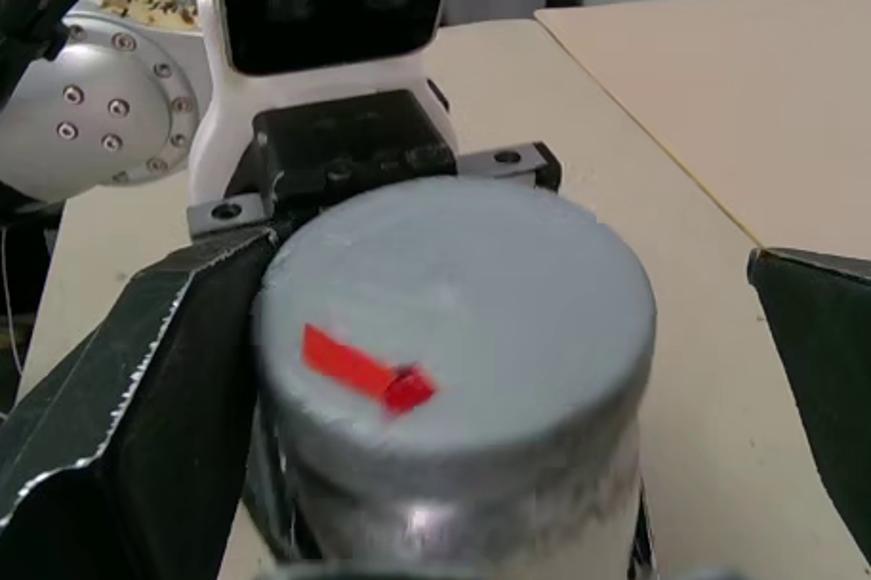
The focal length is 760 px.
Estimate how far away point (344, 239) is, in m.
0.10
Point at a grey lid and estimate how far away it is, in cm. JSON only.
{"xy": [488, 283], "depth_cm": 9.1}
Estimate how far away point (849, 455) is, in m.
0.08
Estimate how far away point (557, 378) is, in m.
0.08
